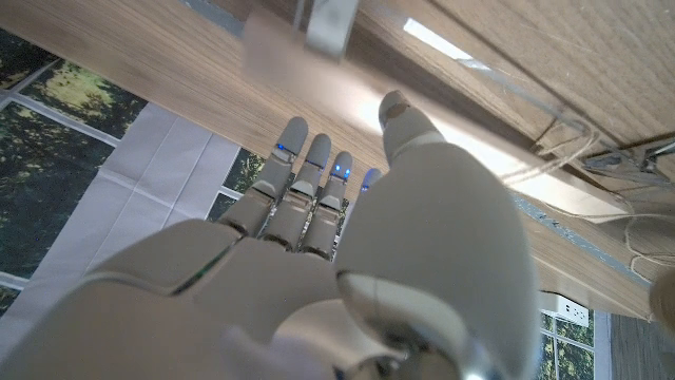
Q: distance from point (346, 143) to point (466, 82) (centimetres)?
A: 15
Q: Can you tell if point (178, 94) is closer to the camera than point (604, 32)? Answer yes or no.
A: no
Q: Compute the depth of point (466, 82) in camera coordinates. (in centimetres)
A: 17
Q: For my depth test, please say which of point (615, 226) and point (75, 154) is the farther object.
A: point (75, 154)
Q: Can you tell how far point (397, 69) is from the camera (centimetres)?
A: 18
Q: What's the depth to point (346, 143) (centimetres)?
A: 30
